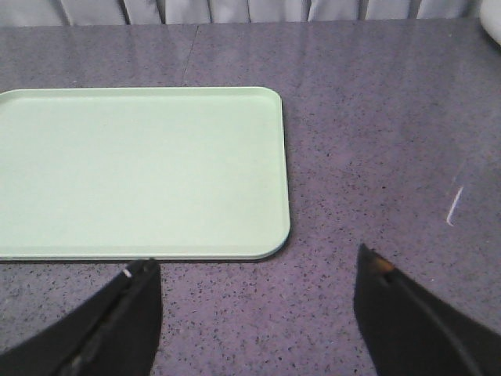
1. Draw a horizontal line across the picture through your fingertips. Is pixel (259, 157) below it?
No.
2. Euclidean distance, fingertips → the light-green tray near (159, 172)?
The gap is 30.3 centimetres.
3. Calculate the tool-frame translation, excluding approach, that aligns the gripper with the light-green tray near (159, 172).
Go 9.8 centimetres left and 6.4 centimetres down.
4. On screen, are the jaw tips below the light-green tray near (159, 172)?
Yes.
